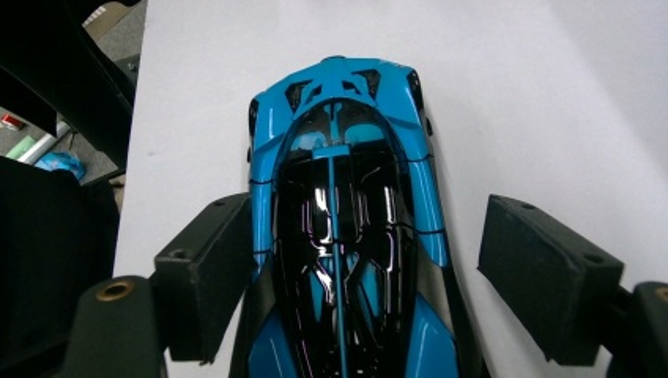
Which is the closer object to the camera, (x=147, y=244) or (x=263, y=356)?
(x=263, y=356)

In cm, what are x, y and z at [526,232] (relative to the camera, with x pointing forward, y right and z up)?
(7.5, 4.2, -1.0)

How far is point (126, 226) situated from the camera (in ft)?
0.50

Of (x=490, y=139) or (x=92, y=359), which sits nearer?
(x=92, y=359)

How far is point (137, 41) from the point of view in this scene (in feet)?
4.46

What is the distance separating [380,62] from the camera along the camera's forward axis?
140mm

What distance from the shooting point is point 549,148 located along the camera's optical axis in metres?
0.13

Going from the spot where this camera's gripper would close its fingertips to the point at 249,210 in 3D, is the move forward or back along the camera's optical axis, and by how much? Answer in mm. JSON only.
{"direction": "back", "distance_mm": 22}

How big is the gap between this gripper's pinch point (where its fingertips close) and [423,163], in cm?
2.5

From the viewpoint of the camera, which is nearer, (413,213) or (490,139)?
(413,213)

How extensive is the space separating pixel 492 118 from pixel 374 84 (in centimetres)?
5.2

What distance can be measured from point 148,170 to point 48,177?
137 mm

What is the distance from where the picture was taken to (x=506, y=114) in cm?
14.2

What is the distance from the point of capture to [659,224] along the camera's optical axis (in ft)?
0.37

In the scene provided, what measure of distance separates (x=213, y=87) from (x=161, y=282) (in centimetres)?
14.2

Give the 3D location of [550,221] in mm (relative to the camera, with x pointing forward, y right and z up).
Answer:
(76, 48, -7)

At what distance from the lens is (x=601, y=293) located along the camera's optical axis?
0.06 m

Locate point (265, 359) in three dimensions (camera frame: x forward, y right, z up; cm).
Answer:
(8.5, -1.7, -4.3)

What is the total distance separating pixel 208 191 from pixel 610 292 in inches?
5.55

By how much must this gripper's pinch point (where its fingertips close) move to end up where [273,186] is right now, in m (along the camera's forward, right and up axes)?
(0.001, -0.029, 0.007)

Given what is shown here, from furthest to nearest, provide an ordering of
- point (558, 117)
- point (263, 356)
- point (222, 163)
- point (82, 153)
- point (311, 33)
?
1. point (82, 153)
2. point (311, 33)
3. point (222, 163)
4. point (558, 117)
5. point (263, 356)

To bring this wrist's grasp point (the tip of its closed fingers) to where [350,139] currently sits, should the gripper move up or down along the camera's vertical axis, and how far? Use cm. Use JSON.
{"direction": "up", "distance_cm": 2.4}

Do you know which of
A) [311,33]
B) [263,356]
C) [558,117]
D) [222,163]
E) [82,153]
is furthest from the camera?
[82,153]

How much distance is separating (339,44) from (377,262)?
4.98 inches

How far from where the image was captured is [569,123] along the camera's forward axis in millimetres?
135

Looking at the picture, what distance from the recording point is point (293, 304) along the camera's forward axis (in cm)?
9.5

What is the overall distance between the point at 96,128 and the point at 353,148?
16.47 inches
